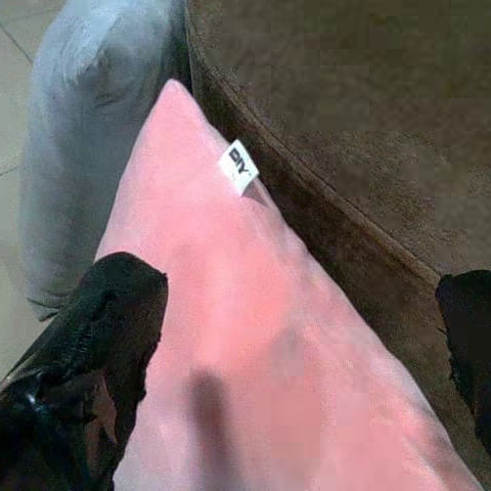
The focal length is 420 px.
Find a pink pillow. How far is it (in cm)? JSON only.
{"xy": [276, 393], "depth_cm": 15.1}
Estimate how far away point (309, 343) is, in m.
0.158
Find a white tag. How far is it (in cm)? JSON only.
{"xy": [235, 163], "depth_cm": 21.0}
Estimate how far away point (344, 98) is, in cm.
19.1
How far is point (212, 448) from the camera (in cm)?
15.3
